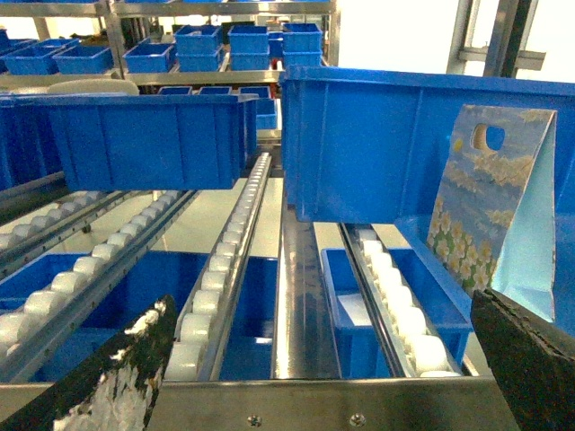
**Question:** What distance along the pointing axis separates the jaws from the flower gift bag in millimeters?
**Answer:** About 147mm.

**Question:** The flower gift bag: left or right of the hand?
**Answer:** Right.

